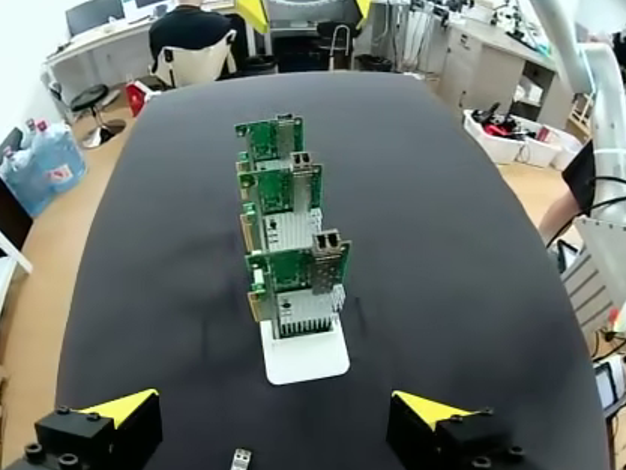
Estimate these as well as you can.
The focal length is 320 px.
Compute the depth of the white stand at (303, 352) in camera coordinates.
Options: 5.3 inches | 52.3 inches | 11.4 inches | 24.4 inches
11.4 inches

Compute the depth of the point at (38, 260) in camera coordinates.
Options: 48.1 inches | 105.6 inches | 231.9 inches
48.1 inches

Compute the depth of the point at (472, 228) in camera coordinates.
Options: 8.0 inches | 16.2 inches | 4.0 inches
16.2 inches

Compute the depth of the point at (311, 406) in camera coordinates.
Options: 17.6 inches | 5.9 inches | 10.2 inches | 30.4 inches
10.2 inches

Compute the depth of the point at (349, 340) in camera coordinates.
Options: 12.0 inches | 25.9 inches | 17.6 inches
12.0 inches

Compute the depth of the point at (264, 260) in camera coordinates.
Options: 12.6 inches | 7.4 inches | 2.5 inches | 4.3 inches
7.4 inches

